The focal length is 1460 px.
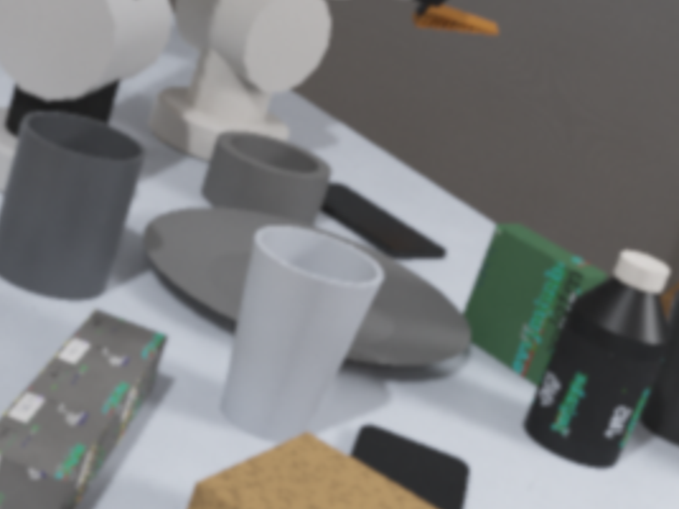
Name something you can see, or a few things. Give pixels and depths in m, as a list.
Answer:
- mug (64, 207): 0.888 m

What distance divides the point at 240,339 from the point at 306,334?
0.144 feet

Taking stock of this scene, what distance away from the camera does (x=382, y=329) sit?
103.4 centimetres

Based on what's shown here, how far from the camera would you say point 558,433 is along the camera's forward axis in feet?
3.082

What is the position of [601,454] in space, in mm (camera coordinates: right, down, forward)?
(162, 124, 941)

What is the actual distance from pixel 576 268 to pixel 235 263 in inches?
9.39

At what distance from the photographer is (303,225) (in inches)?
45.18

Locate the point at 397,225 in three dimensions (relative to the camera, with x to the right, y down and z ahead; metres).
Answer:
(0.049, -0.025, 1.256)

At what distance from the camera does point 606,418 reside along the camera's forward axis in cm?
93.1

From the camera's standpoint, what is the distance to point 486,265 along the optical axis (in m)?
1.065

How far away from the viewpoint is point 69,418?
698 mm

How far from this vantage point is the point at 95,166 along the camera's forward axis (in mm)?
882

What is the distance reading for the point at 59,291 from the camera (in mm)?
909
